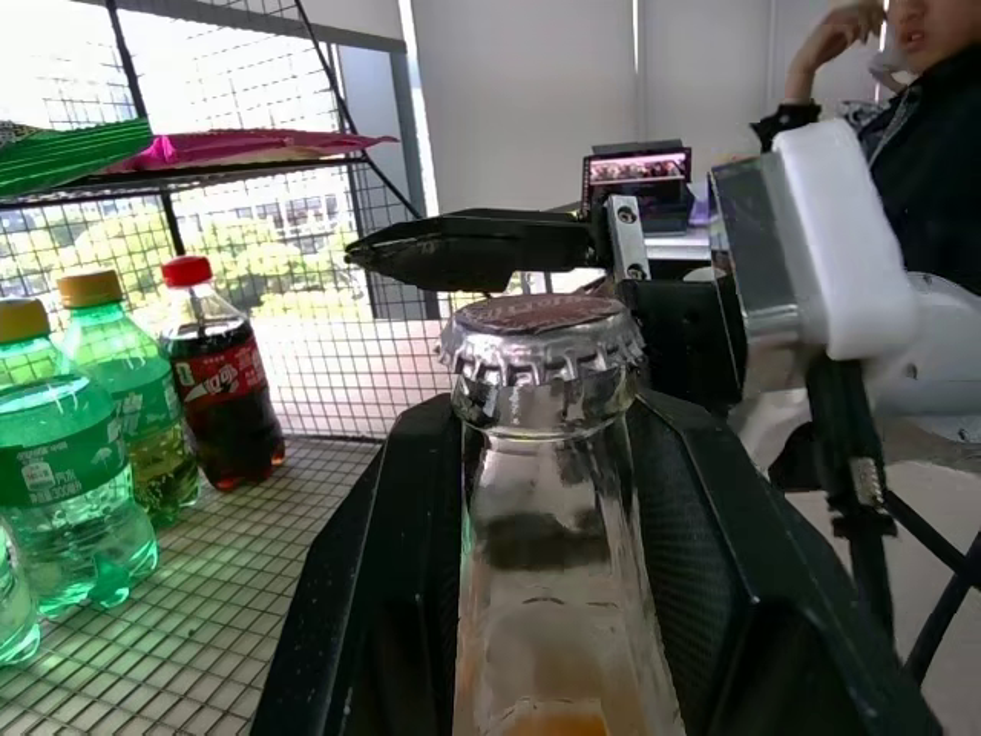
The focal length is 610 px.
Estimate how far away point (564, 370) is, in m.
0.08
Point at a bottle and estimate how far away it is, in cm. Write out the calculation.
Position in the image: (103, 345)
Edge pixels: (75, 274), (189, 505)
Size in pixels = √((189 - 75)² + (505 - 274)²) = 258 px
Real size ≈ 15.8 cm
Depth = focal length × real size / size in pixels = 610 × 15.8 / 258 = 37.4 cm
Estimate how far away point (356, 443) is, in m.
0.46
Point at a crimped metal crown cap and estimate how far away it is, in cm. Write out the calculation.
Position in the image: (506, 341)
Edge pixels: (442, 340), (641, 340)
Size in pixels = 641 - 442 = 199 px
Real size ≈ 2.9 cm
Depth = focal length × real size / size in pixels = 610 × 2.9 / 199 = 8.9 cm
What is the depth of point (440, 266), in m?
0.18
